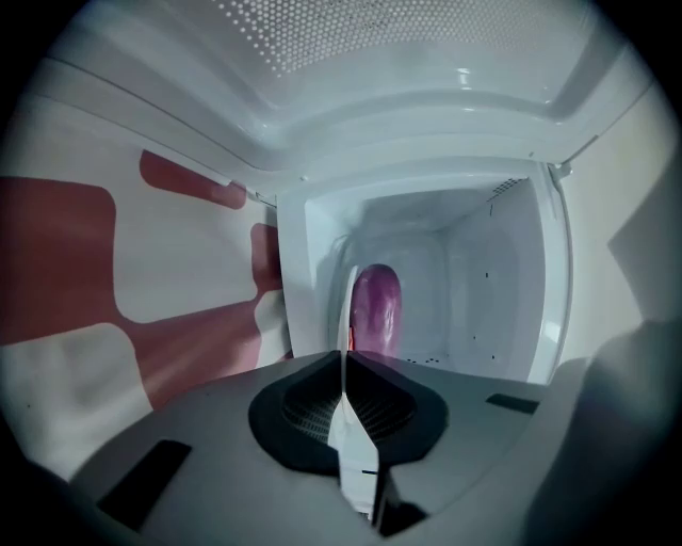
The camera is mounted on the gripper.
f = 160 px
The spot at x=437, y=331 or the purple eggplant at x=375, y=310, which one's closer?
Of the purple eggplant at x=375, y=310 and the spot at x=437, y=331, the camera is closer to the purple eggplant at x=375, y=310.
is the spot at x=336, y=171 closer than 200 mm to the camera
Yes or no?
Yes.
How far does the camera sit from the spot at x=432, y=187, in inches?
In camera coordinates, the spot at x=432, y=187 has a depth of 4.0 in.
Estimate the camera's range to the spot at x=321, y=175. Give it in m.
The camera is separated from the spot at x=321, y=175 by 0.094 m.
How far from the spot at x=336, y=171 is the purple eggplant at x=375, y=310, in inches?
The distance from the purple eggplant at x=375, y=310 to the spot at x=336, y=171 is 4.4 in.
